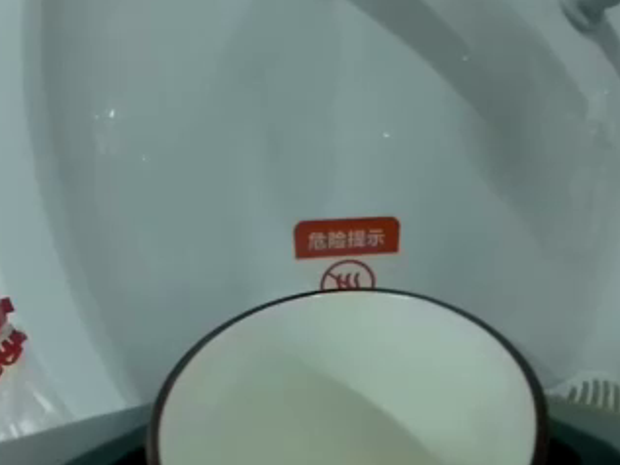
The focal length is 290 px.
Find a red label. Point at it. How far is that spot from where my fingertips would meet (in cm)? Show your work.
Where the fingertips would meet: at (366, 383), depth ≈ 11.0 cm
Red label: at (366, 235), depth ≈ 8.7 cm
Forward = object depth − fingertip depth = 8.7 − 11.0 = -2.3 cm
Right of the fingertips ≈ -0.2 cm
Down from the fingertips ≈ -5.7 cm
Total distance = √(forward² + right² + down²) = √((-2.3)² + (-0.2)² + (-5.7)²) = 6.1 cm
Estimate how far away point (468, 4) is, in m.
0.071
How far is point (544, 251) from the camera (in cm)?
10.3
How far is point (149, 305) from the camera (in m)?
0.078
